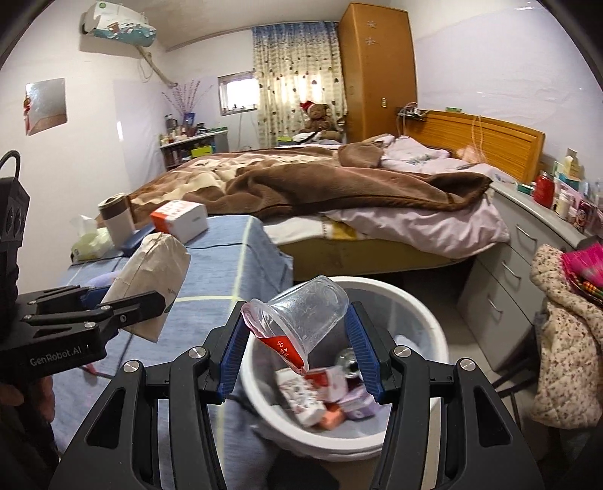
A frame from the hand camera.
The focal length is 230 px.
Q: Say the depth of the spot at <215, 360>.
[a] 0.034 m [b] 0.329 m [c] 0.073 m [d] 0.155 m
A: [c] 0.073 m
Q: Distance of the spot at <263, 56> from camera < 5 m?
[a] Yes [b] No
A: [a] Yes
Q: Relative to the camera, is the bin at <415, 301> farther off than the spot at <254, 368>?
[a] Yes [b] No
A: [a] Yes
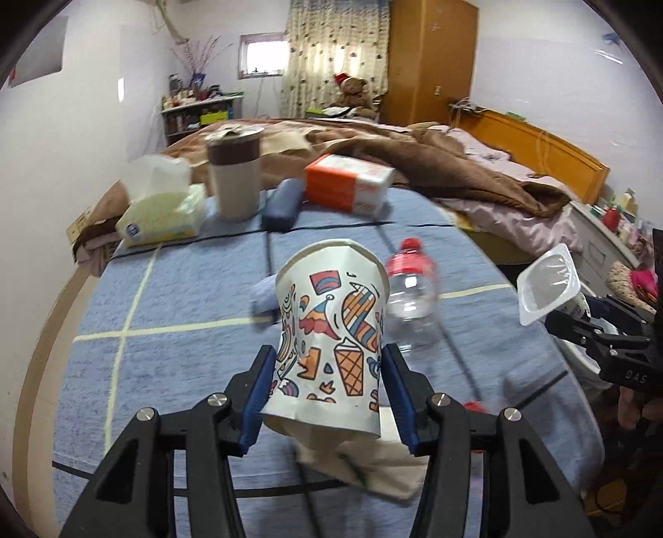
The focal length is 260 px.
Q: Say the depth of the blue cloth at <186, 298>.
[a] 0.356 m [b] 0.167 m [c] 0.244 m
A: [c] 0.244 m
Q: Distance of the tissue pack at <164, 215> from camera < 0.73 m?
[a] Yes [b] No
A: [a] Yes
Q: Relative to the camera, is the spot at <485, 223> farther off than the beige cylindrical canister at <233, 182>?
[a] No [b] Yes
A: [b] Yes
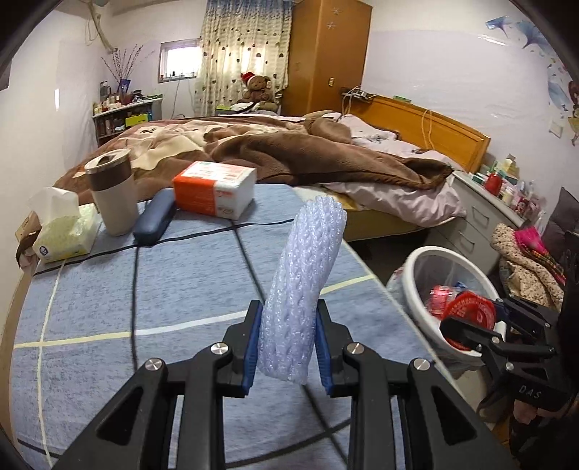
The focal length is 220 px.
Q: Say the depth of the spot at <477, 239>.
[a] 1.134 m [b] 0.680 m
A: [b] 0.680 m
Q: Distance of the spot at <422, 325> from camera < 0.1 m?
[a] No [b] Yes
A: [a] No
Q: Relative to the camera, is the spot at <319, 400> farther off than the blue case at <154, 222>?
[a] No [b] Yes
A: [a] No
